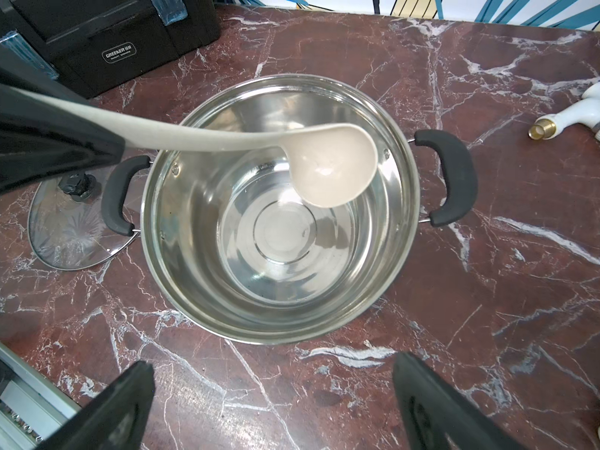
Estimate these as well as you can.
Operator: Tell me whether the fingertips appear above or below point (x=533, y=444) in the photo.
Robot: Above.
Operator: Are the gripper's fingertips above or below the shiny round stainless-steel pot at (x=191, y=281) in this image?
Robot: Below.
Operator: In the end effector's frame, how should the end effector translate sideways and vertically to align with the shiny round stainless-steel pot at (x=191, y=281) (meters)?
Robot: 0.082 m to the left and 0.075 m down.
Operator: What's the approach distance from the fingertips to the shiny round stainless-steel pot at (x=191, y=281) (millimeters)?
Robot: 139 mm.
